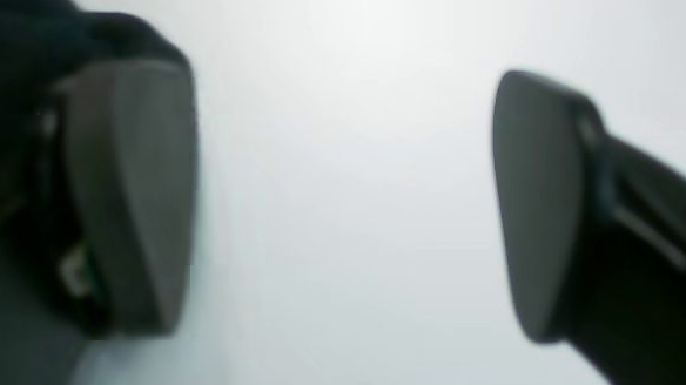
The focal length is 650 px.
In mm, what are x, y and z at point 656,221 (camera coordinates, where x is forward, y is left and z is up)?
(72, -35, -3)

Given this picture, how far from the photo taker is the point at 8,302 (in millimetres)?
75

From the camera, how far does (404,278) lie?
193 mm

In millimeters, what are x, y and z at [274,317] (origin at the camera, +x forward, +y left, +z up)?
(191, 20, -36)

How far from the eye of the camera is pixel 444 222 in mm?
197

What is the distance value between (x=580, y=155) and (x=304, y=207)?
12.7 centimetres

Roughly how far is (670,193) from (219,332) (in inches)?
5.61

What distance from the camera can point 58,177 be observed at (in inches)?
3.08

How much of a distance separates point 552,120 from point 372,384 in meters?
0.12

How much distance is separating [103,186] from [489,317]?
13.7 cm

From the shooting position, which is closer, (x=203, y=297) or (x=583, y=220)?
(x=583, y=220)

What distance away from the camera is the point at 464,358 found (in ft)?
0.61

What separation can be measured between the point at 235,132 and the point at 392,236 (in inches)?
2.36

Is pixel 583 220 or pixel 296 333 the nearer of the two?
pixel 583 220

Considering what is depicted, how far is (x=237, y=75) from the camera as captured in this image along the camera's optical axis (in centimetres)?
21.0

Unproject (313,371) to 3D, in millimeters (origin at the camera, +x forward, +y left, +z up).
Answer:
(187, 9, -51)

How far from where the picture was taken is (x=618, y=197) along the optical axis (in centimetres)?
7.7

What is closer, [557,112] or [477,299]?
[557,112]

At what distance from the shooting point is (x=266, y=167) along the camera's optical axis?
20.2 centimetres

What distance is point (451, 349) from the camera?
0.618ft

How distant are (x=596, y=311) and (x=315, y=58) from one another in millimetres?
147
